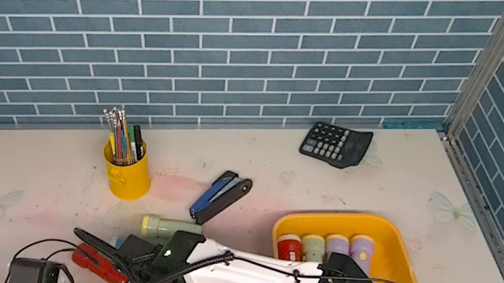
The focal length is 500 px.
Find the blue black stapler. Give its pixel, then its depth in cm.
(230, 186), 109.3 cm
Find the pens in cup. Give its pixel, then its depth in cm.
(126, 145), 105.4 cm
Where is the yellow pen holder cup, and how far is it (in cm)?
(129, 182), 105.3 cm
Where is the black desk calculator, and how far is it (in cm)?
(339, 147), 117.5 cm
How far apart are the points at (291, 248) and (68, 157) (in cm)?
57.0
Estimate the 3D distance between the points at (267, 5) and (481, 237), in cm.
66.0
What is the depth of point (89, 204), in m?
1.093
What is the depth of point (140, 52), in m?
1.112
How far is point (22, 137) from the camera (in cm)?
125.4
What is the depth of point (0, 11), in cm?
103.7
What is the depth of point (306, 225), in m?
1.007
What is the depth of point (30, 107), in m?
1.248
